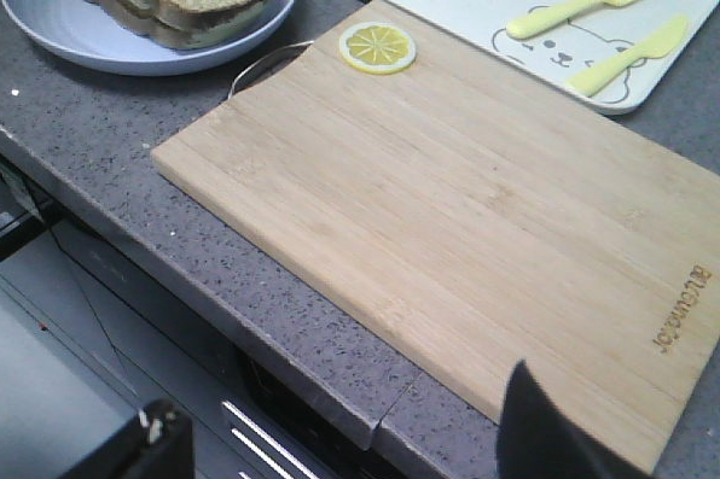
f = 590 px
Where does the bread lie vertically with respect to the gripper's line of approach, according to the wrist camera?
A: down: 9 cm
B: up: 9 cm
B
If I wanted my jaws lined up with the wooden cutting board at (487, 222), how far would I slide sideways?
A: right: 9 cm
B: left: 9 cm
A
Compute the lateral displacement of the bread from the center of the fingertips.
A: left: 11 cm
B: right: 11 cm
A
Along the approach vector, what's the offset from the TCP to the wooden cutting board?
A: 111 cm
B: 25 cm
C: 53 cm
B
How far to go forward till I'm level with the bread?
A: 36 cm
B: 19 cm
A
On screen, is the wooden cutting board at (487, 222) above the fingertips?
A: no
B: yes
B
